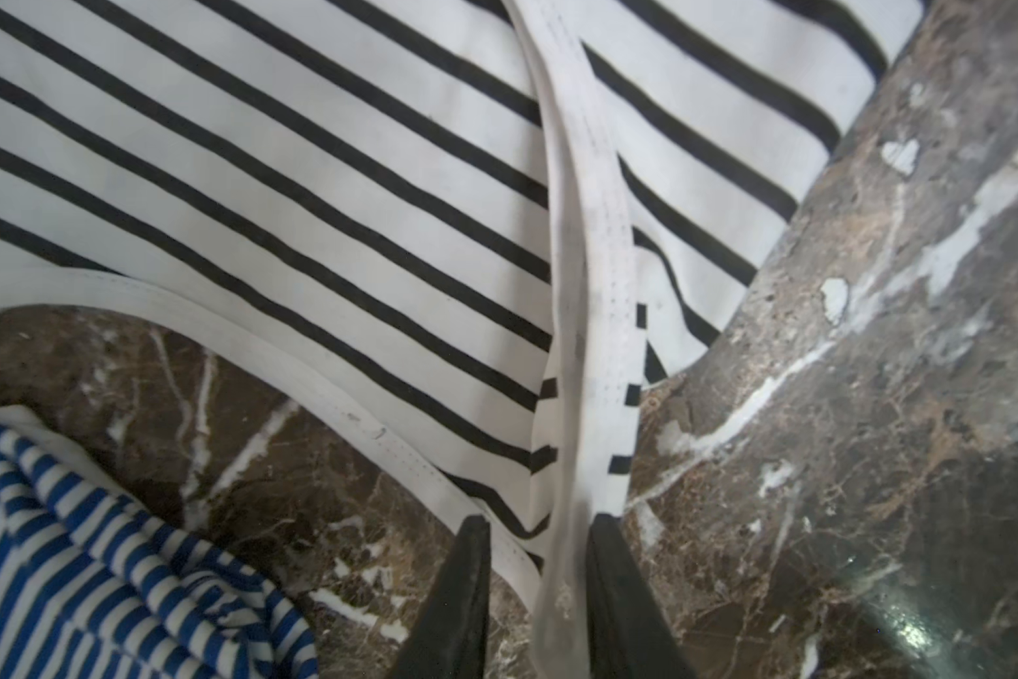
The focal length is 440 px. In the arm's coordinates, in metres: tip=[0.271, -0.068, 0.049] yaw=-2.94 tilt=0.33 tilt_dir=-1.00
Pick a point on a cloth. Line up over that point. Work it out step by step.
Cloth: at (63, 586)
Where the gripper would land: (552, 449)
Error right in the picture ≈ -0.152 m
Error up in the picture ≈ -0.043 m
Picture right, in the arm's axes = (cos(yaw), sin(yaw)) = (cos(-2.94), sin(-2.94)) = (-0.980, -0.200)
Picture up, in the arm's axes = (-sin(yaw), cos(yaw)) = (0.200, -0.980)
Move = error right × picture right + error up × picture up = -0.152 × (-0.980, -0.200) + (-0.043) × (0.200, -0.980) = (0.140, 0.073) m
Target = tip + move = (0.271, -0.068) + (0.140, 0.073) = (0.411, 0.005) m
Distance to move = √(0.140² + 0.073²) = 0.158 m
Lined up before moving (within 0.02 m)? 0.158 ≥ 0.02, so no
